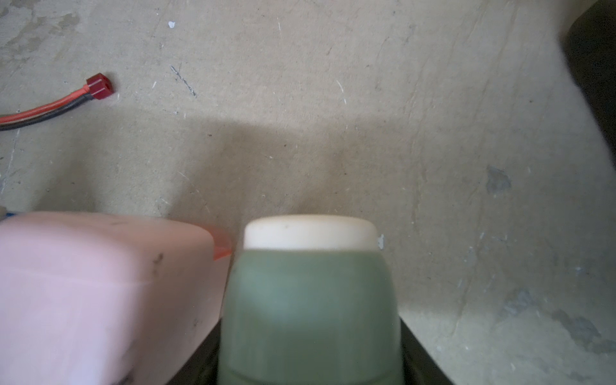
Input: Determine whether the surface at 311,160 is located at a distance greater than 20 cm from the camera.
Output: no
Input: How far away from the viewer does the surface at 407,204 sit? No need to be exact.
Output: approx. 14 cm
Input: How far does the surface at 476,93 sit from the surface at 407,204? No need to be exact.
Output: approx. 9 cm
Input: Which is closer to the camera if you compare the pink sharpener at 99,283 and the surface at 476,93?
Output: the pink sharpener at 99,283
Input: Where along the depth axis is the surface at 119,47, counting from the camera? No need to be exact.
Output: approx. 16 cm
Input: The surface at 153,184 is how far from the camera? No need to be exact.
Output: approx. 14 cm
